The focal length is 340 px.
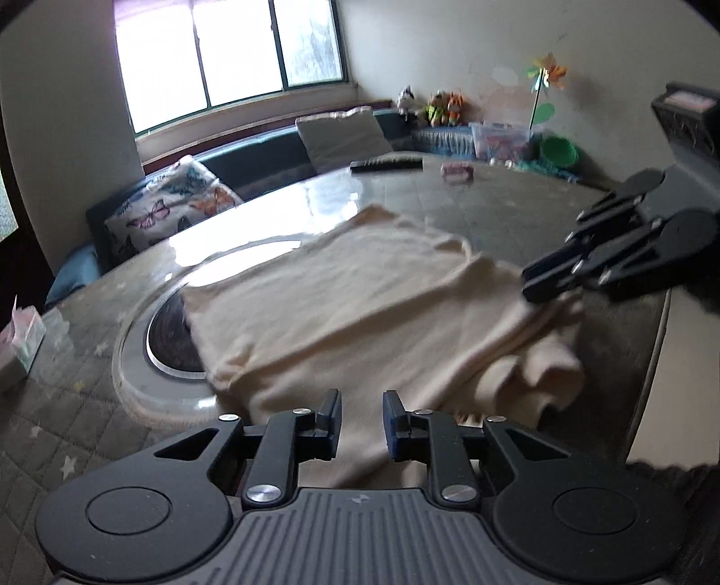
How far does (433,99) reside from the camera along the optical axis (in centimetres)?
205.2

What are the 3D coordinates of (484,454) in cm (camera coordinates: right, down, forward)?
(3.7, 4.1, 8.9)

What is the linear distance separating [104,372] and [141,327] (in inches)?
3.00

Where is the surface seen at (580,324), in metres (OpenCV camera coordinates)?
(0.167, 0.006, 0.212)

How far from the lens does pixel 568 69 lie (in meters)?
1.19

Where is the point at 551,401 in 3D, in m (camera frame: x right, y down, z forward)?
(0.110, 0.049, 0.164)

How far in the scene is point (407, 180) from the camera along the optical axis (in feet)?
1.94

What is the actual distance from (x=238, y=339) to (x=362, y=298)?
11.4 cm

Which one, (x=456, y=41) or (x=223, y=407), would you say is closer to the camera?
(x=223, y=407)

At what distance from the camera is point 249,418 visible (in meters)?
0.20

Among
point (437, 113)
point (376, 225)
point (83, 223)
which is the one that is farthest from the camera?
point (437, 113)

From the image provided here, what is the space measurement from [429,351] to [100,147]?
2.08 metres

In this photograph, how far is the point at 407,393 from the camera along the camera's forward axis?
0.19 m

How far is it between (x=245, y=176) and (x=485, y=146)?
1482 mm

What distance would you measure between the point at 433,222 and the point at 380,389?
11.30 inches

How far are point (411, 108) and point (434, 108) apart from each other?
25.7cm

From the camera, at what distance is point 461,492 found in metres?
0.06

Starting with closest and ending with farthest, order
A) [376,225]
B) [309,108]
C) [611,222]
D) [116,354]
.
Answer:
[611,222] → [116,354] → [376,225] → [309,108]

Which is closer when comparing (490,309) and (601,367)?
(601,367)

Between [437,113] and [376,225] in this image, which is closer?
[376,225]

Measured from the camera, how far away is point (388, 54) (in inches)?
85.07

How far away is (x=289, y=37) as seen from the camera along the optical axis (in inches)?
84.17

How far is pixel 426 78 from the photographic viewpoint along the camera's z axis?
205.8cm
